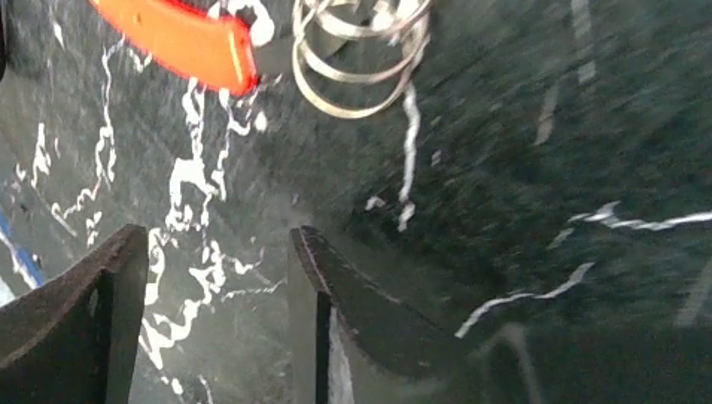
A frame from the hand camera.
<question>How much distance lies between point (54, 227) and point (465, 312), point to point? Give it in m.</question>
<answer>0.210 m.</answer>
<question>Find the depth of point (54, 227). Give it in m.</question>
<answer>0.277 m.</answer>
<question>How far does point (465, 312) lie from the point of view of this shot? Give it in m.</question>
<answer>0.139 m.</answer>
